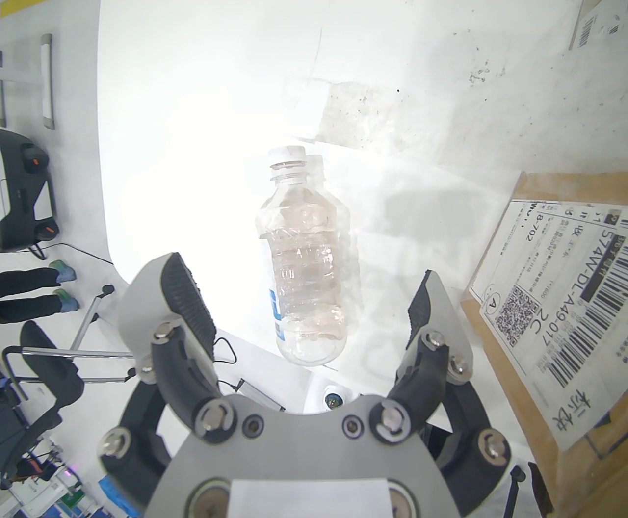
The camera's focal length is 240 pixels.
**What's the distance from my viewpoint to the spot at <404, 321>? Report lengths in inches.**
9.0

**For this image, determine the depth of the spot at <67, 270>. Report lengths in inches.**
58.1

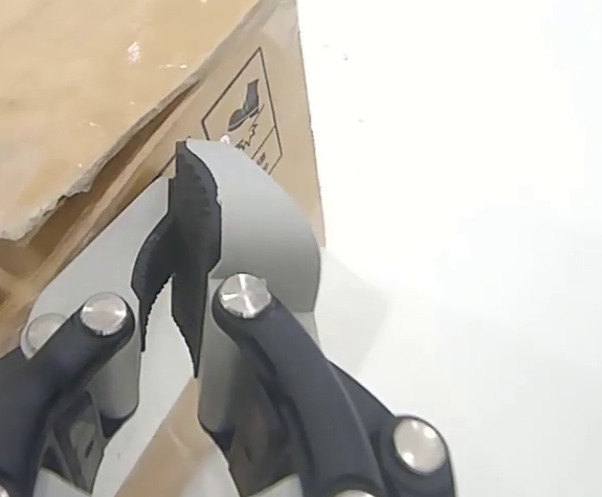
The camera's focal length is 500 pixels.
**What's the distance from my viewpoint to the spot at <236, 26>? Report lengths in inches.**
5.2

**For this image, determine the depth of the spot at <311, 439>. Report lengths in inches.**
2.9

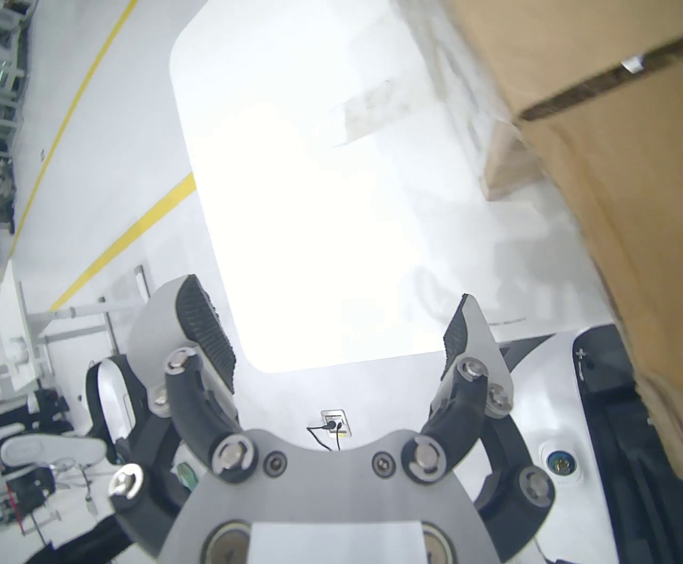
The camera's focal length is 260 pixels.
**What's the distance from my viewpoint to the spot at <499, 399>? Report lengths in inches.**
3.1

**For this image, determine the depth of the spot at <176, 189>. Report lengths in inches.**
53.1

